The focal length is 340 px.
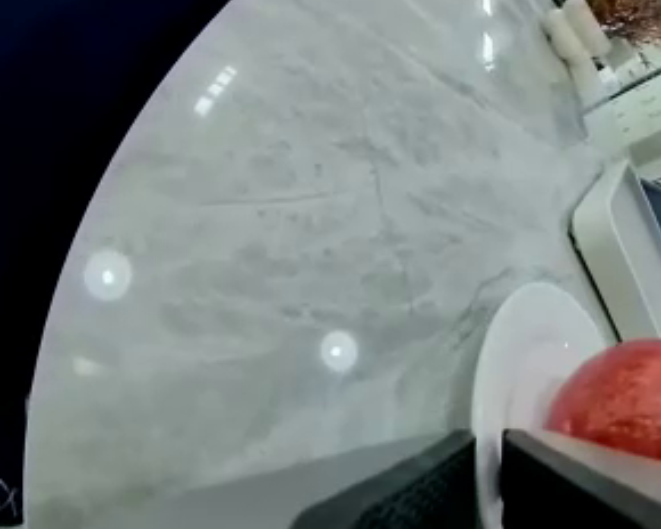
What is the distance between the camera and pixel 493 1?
0.302 meters

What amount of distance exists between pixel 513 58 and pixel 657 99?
420.8 cm

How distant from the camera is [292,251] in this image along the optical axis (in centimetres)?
10.0

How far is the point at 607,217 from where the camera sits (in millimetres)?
178

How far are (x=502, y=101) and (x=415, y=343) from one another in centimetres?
20.2

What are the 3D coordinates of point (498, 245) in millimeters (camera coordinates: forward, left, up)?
(149, -77, 10)

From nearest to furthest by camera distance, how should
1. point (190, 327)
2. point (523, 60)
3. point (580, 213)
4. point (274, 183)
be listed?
point (190, 327)
point (274, 183)
point (580, 213)
point (523, 60)

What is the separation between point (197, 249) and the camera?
0.289 feet

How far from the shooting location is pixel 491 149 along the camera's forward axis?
0.585 ft

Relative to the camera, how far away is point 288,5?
0.131m

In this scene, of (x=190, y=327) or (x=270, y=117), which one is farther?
(x=270, y=117)

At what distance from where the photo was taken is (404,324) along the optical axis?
0.108m

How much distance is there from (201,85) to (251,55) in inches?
0.93

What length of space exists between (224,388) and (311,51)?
120 millimetres

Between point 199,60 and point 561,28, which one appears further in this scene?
point 561,28

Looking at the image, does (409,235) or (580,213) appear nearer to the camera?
(409,235)

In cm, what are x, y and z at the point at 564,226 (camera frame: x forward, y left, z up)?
(20.3, -16.0, 2.8)

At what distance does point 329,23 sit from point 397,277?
0.115 m

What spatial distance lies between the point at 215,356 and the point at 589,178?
1.187 feet

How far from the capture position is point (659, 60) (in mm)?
2665

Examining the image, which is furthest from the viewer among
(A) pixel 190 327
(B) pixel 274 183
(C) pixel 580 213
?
(C) pixel 580 213

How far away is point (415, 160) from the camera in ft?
0.456

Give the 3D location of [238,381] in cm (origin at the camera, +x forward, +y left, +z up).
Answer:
(8.3, 2.2, -2.6)
